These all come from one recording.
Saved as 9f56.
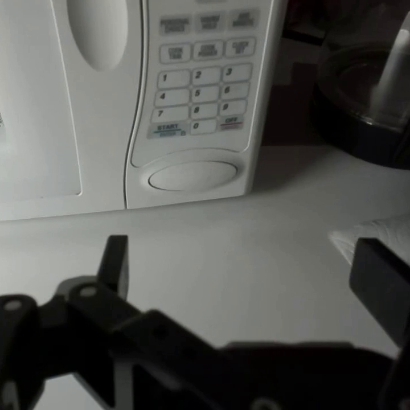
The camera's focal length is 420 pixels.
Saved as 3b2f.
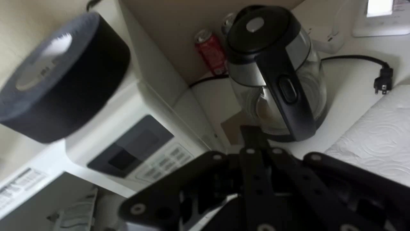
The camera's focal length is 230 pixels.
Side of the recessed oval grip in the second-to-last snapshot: left.
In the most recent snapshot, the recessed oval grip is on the right.
